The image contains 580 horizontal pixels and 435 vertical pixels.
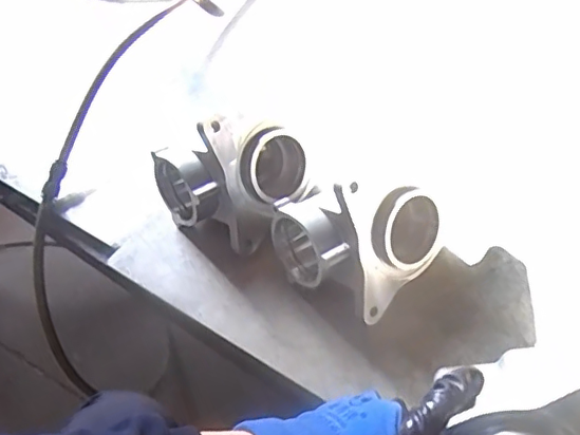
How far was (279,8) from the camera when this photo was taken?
83.8cm

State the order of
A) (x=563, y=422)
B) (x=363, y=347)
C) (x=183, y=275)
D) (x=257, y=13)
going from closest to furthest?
1. (x=563, y=422)
2. (x=363, y=347)
3. (x=183, y=275)
4. (x=257, y=13)

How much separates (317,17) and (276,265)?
425mm

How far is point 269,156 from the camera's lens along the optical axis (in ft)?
2.090

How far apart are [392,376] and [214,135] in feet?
0.858

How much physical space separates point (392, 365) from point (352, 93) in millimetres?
481

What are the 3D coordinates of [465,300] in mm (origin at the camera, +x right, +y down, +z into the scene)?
(160, 76, 549)

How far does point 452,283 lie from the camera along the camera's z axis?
0.558 meters

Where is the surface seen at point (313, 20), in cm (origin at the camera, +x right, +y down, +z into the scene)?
(3.3, -27.8, 84.8)

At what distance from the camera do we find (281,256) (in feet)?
1.795

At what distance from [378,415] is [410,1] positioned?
648 mm

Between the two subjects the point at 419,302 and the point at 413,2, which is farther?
the point at 413,2

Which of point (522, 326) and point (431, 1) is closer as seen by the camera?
point (522, 326)

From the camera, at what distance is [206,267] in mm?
588

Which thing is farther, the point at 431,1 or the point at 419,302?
the point at 431,1

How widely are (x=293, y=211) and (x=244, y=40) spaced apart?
367mm

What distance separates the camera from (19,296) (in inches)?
45.28

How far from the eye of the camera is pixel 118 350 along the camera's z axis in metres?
1.024

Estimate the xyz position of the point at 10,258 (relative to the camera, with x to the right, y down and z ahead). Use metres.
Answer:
(-0.528, 0.077, 1.136)

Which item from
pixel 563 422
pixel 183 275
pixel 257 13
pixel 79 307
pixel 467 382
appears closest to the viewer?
pixel 563 422

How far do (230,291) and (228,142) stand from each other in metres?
0.142

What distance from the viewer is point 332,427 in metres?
0.406

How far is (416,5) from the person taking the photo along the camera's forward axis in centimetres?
86.9
